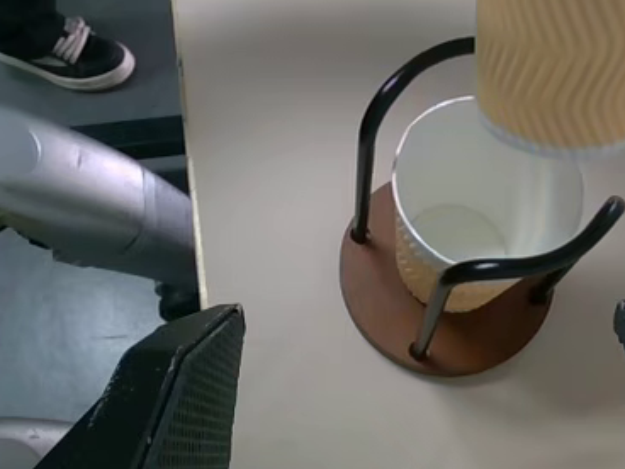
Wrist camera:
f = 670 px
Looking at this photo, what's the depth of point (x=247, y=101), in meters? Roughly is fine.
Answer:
0.37m.
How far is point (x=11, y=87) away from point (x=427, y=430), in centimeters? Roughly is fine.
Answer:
121cm.
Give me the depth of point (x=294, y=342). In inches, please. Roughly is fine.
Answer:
13in.
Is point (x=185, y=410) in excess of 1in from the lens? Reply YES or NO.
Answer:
YES.
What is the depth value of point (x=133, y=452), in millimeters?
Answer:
65mm.
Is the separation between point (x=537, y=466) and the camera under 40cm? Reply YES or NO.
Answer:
YES.
